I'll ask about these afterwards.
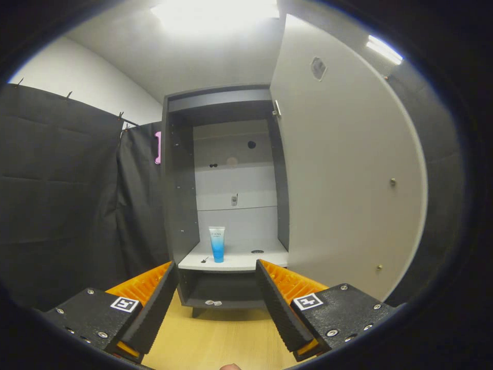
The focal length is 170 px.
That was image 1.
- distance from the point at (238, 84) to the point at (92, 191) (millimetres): 996
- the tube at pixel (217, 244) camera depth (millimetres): 454
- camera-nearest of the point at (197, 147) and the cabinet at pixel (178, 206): cabinet at pixel (178, 206)
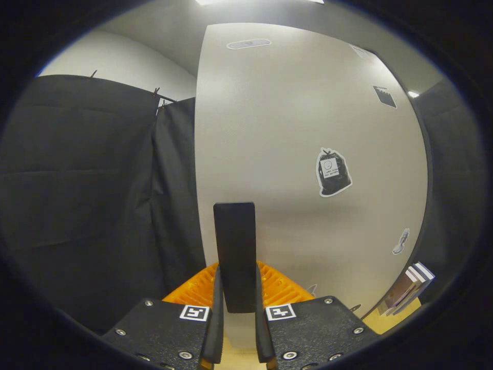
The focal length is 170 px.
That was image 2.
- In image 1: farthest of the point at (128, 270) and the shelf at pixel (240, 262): point at (128, 270)
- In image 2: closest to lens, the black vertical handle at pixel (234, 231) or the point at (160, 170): black vertical handle at pixel (234, 231)
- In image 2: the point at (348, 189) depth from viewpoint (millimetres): 150
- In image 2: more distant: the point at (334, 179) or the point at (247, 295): point at (334, 179)
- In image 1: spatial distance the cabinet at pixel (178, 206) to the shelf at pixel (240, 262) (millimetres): 276
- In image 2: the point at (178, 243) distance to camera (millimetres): 946
